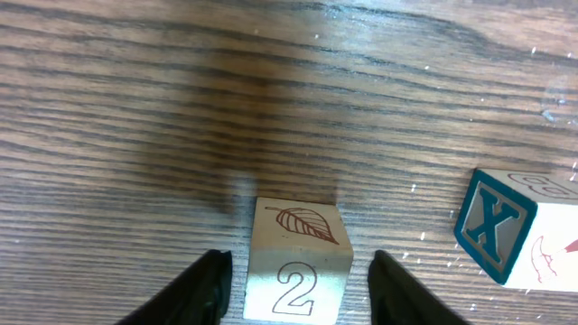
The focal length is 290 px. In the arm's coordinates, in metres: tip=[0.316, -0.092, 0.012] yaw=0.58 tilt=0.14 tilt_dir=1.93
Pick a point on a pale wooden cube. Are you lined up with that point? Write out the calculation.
Pale wooden cube: pixel (302, 251)
Spot straight below the gripper: (287, 267)
Gap right in the picture ≈ 0.004 m
Gap up in the picture ≈ 0.012 m
Picture right, in the arm's axes = (cos(yaw), sin(yaw)) = (cos(0.58), sin(0.58)) = (0.836, 0.548)
Picture up, in the arm's axes = (-sin(yaw), cos(yaw)) = (-0.548, 0.836)
Move = gap right × picture right + gap up × picture up = 0.004 × (0.836, 0.548) + 0.012 × (-0.548, 0.836) = (-0.003, 0.012) m
Target = tip + move = (0.316, -0.092) + (-0.003, 0.012) = (0.313, -0.080) m
Length of the move = √((-0.003)² + 0.012²) = 0.012 m
Lined up (within 0.02 m)? 0.012 < 0.02, so yes
